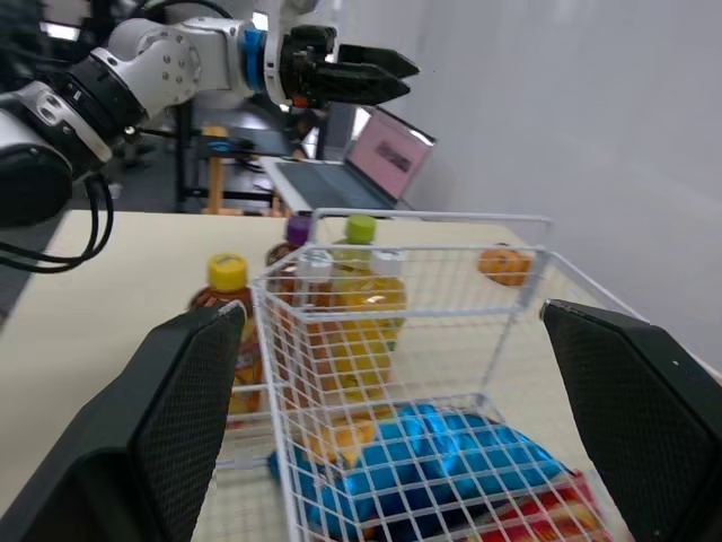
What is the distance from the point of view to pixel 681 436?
0.200 feet

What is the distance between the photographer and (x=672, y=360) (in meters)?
0.07

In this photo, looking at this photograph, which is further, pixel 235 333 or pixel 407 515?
pixel 407 515

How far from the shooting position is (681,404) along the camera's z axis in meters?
0.06

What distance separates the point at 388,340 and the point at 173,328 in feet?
1.09

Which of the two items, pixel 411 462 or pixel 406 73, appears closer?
pixel 411 462

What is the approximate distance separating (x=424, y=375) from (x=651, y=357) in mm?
430

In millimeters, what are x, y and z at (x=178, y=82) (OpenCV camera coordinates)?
(-151, -156, 358)

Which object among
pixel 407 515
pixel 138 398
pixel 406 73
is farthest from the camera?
pixel 406 73

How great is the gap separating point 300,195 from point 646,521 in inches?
42.02

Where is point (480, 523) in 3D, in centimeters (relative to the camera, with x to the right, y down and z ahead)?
(7.1, 15.2, 26.6)

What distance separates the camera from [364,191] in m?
1.19

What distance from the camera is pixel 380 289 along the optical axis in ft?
1.22

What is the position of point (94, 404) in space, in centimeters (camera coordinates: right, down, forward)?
(-3.8, 1.8, 6.1)

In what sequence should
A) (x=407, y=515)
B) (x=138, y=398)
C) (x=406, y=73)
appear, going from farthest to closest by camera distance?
1. (x=406, y=73)
2. (x=407, y=515)
3. (x=138, y=398)

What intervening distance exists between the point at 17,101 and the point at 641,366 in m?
0.38

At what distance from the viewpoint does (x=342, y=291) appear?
346 mm

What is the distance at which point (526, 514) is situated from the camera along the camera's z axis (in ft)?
0.89

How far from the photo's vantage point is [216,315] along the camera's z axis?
8.3cm

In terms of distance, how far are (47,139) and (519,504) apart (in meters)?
0.40

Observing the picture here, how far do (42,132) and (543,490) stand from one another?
1.342ft

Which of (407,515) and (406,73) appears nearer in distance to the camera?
(407,515)

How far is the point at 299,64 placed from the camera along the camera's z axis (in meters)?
0.37
